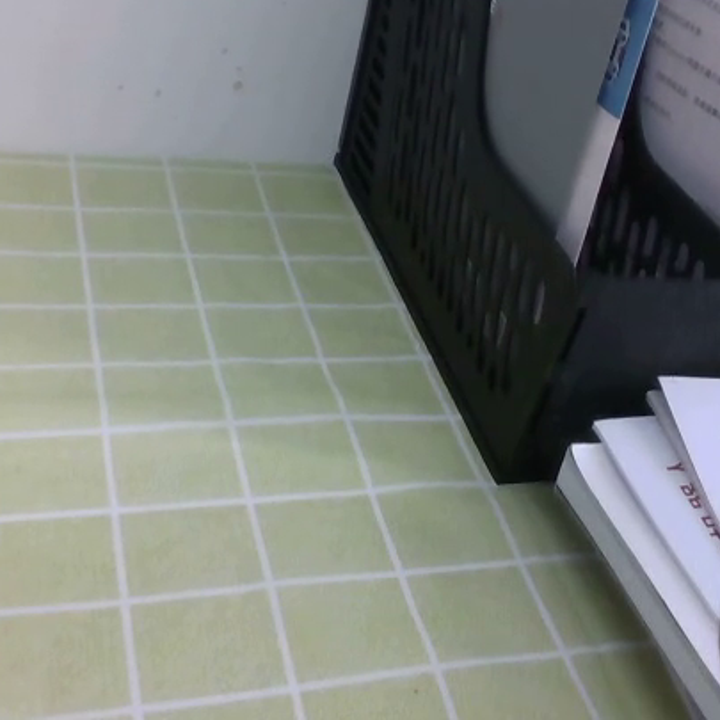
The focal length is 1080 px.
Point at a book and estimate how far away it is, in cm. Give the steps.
Pixel: (667, 600)
Edge pixels: (629, 596), (678, 565)
Apparent span = sqrt((678 - 629)^2 + (596 - 565)^2) = 58 px
Real span ≈ 2.0 cm
Depth = focal length * real span / apparent span = 1080 * 2.0 / 58 = 37.2 cm
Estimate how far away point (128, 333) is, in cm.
47.9
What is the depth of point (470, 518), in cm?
42.9
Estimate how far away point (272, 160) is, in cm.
64.0
